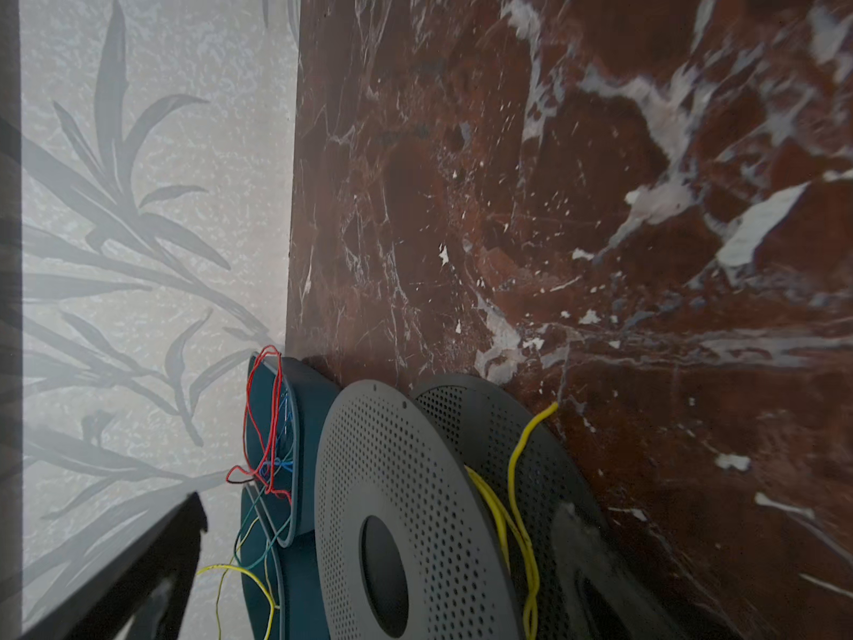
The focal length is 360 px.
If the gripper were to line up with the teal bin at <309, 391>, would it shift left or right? left
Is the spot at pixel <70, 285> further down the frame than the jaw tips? no
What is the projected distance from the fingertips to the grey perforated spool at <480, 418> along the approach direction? 0.110 m
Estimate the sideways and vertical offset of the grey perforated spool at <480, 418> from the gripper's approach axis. 0.066 m to the right, 0.063 m down
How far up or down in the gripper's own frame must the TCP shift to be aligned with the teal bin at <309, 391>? 0.138 m down
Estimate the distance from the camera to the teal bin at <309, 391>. 0.365 m
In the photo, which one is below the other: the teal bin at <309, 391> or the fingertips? the fingertips
